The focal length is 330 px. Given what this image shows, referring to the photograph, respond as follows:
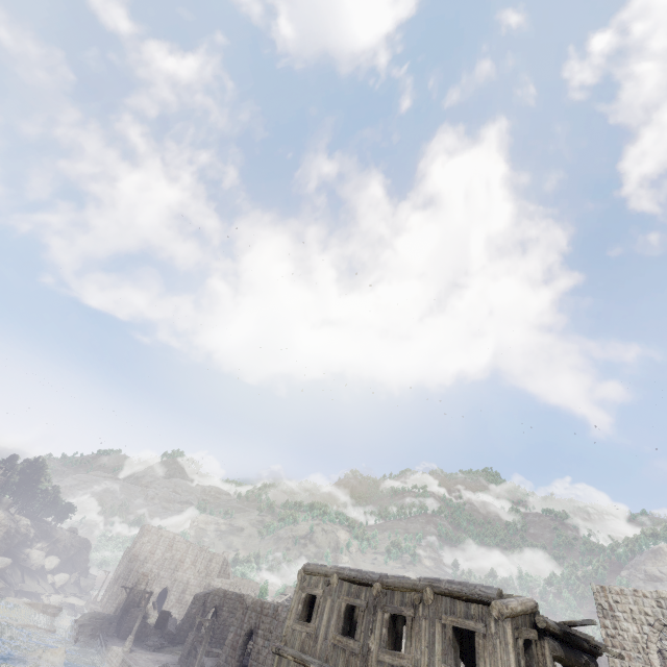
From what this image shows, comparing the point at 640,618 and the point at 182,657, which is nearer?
the point at 640,618

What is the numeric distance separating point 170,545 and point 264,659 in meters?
45.8

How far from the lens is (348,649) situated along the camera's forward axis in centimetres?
1157

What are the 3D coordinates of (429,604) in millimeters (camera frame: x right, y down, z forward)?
(3098, 8726, 10719)

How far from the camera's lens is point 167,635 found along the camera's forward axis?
42375 millimetres

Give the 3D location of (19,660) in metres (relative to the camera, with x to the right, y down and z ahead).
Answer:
(-26.85, 27.92, 28.50)

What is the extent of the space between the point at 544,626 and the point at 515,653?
1557 mm

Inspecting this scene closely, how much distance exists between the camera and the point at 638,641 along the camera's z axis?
59.2 ft

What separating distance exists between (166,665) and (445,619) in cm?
3740

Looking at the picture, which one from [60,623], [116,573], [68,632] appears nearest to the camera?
[68,632]

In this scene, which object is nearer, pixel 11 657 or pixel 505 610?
pixel 505 610

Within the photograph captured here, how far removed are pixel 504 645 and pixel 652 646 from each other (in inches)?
677

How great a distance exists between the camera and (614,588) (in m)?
19.8

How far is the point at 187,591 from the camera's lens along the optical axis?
201 ft

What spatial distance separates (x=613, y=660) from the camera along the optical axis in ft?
60.2

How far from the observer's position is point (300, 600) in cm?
1417

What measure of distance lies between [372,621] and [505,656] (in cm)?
456

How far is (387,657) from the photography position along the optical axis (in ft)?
34.9

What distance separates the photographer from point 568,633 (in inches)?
426

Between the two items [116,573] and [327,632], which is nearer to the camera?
[327,632]

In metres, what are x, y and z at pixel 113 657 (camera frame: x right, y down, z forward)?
(-21.01, 30.84, 31.78)

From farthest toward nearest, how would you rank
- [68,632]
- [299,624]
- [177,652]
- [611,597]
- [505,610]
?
[68,632] > [177,652] > [611,597] > [299,624] > [505,610]

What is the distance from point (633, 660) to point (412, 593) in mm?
17204
